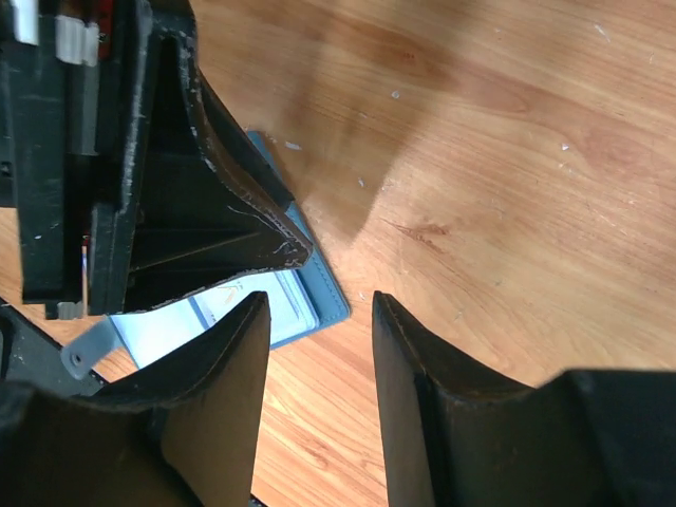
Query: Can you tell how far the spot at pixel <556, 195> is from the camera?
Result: 0.18 m
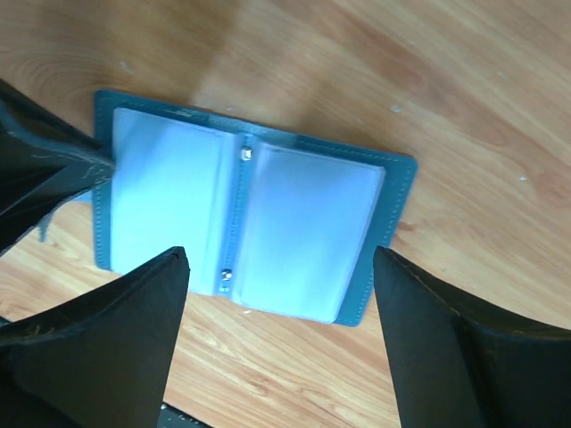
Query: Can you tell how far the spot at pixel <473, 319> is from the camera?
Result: 0.08 m
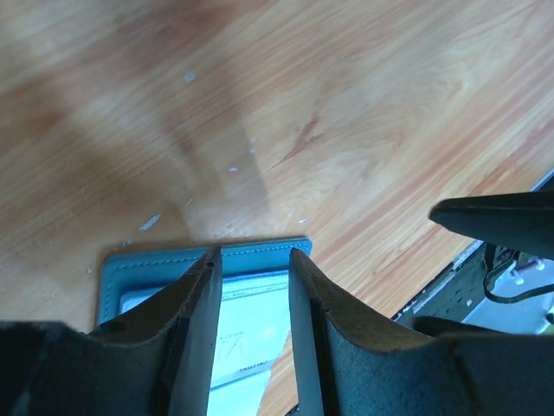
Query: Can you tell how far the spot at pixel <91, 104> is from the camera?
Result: 0.11 m
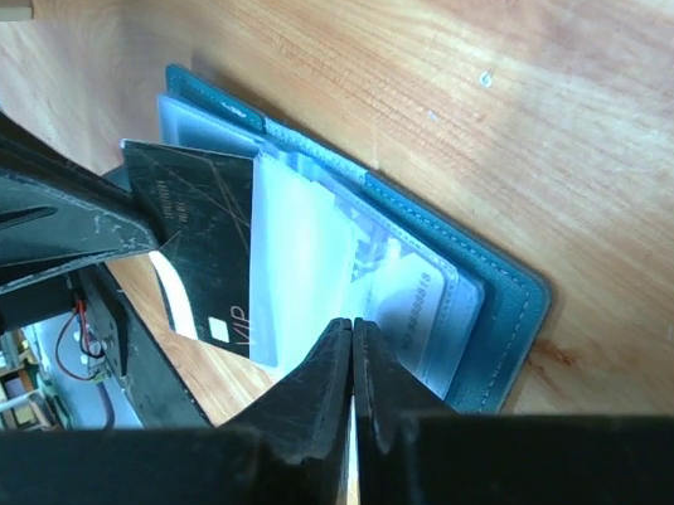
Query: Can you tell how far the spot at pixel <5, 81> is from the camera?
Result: 0.49 m
